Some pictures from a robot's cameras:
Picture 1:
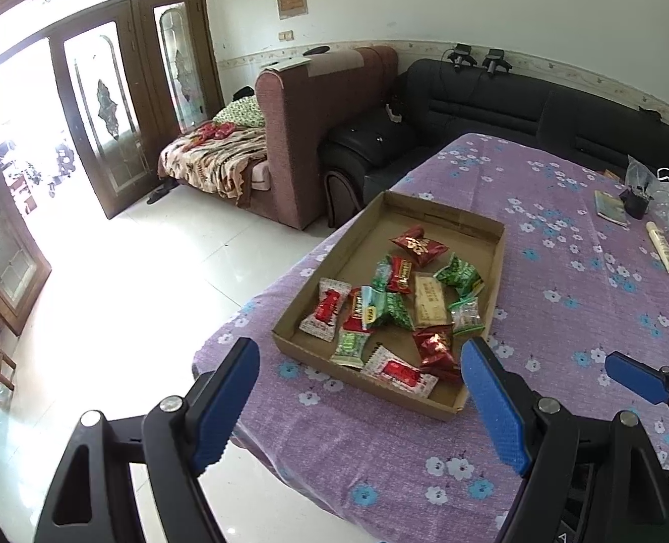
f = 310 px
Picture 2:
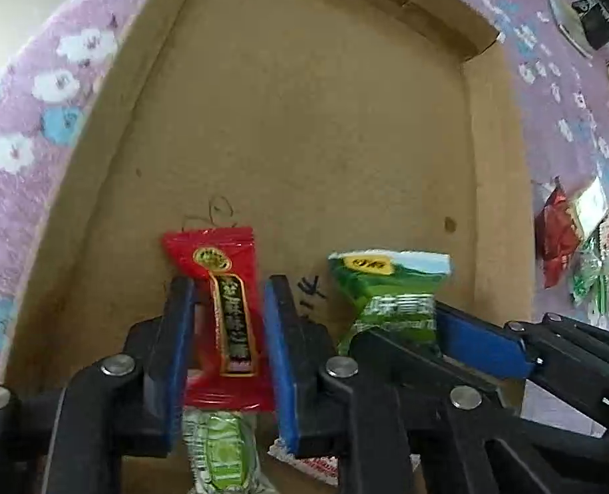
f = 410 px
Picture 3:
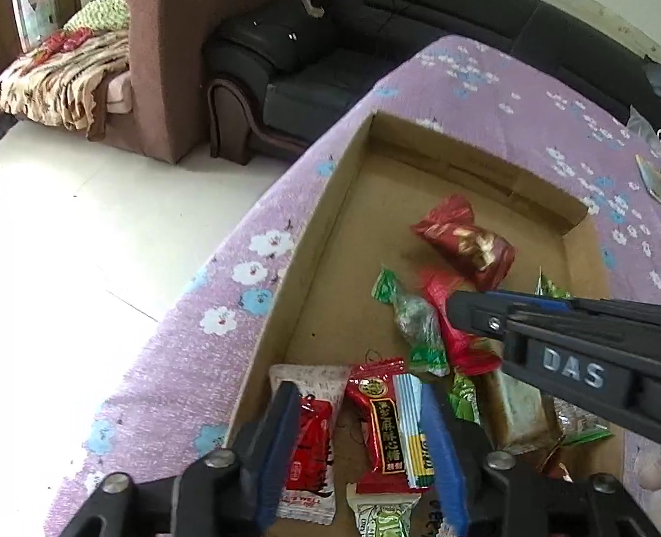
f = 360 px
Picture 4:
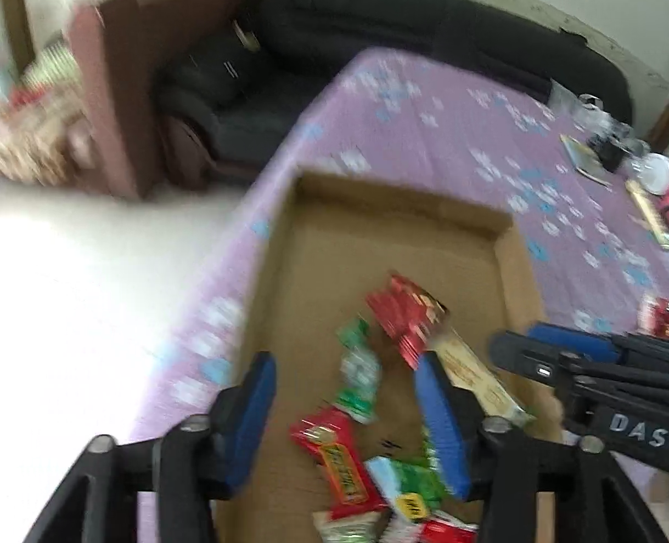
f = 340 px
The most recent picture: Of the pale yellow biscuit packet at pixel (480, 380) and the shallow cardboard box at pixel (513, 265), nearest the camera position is the pale yellow biscuit packet.
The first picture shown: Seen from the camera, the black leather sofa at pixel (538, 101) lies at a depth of 1.09 m.
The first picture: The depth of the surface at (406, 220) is 0.47 m.
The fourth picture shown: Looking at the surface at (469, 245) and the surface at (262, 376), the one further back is the surface at (469, 245).
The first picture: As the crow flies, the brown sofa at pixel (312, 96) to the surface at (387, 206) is 1.04 m.
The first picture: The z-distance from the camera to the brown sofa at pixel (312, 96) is 1.25 m.
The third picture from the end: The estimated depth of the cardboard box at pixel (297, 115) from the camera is 0.18 m.
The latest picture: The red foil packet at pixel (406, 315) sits 0.20 m from the camera.
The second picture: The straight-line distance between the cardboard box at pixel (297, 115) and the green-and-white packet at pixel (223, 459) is 0.14 m.
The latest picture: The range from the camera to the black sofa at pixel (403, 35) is 1.10 m.
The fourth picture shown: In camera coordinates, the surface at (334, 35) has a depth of 1.13 m.
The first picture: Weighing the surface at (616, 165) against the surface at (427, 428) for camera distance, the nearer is the surface at (427, 428).
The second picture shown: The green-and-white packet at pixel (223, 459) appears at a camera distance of 0.12 m.
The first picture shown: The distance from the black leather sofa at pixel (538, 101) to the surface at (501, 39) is 0.45 m.
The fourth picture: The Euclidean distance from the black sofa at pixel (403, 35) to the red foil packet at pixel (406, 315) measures 1.35 m.
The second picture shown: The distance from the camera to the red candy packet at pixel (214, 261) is 0.13 m.
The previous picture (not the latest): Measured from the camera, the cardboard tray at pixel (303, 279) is 0.19 m away.
